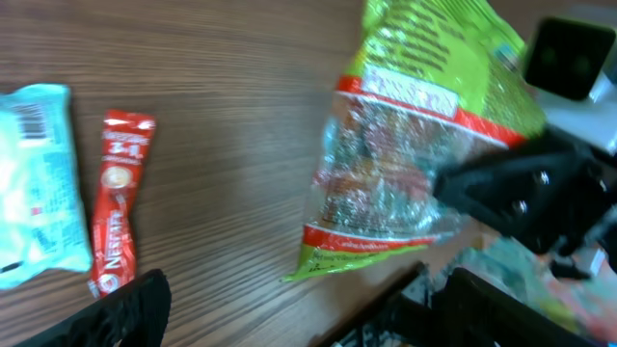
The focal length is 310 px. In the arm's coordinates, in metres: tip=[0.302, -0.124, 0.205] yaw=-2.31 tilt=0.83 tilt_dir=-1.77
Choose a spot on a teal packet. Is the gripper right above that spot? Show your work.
Teal packet: at (43, 231)
Where the gripper would land: (128, 202)
Gap right in the image ≈ -0.054 m
Gap up in the image ≈ -0.014 m
Image right, in the arm's axes = (cos(yaw), sin(yaw)) = (cos(-2.31), sin(-2.31)) = (-0.674, -0.739)
Image up, in the arm's axes = (-sin(yaw), cos(yaw)) = (0.739, -0.674)
Move = gap right × image right + gap up × image up = -0.054 × (-0.674, -0.739) + (-0.014) × (0.739, -0.674) = (0.026, 0.049) m
Goal = tip + move = (0.302, -0.124) + (0.026, 0.049) = (0.328, -0.075) m
Length of the move = √(0.026² + 0.049²) = 0.055 m
Lined up (within 0.02 m)? 0.055 ≥ 0.02, so no
